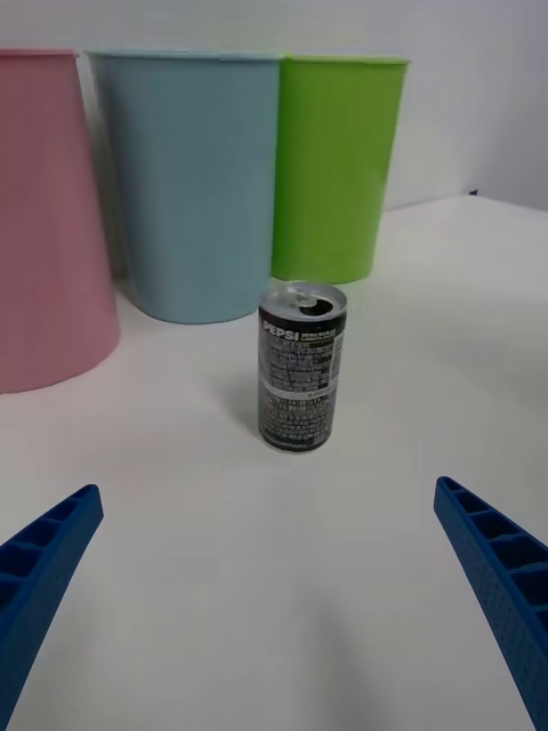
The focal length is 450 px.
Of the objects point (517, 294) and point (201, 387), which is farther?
point (517, 294)

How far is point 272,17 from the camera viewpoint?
49.4 centimetres

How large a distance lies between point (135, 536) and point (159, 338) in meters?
0.218

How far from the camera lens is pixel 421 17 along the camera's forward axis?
0.619 m

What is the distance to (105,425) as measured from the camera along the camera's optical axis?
32.4cm

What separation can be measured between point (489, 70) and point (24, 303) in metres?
0.841

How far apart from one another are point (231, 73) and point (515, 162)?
86.3 cm

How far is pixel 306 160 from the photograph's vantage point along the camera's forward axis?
450 mm

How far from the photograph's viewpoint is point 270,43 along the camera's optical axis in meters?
0.506

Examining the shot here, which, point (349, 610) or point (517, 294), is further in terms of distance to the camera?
point (517, 294)

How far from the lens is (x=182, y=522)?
0.254 meters

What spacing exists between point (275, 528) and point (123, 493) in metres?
0.096

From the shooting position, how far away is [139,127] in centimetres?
34.8

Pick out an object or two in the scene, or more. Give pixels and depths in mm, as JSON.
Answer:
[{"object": "small dark grey aluminum can", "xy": [301, 367], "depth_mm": 262}, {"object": "light blue bin", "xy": [188, 184], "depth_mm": 369}, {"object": "lime green bin", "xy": [336, 165], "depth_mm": 452}, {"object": "pink bin", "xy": [45, 218], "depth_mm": 301}]

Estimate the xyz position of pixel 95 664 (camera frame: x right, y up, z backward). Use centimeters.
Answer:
(-7.6, -12.7, -19.1)

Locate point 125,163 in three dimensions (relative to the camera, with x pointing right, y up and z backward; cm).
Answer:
(-12.4, 17.2, -37.6)

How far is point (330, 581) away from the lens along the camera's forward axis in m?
0.222
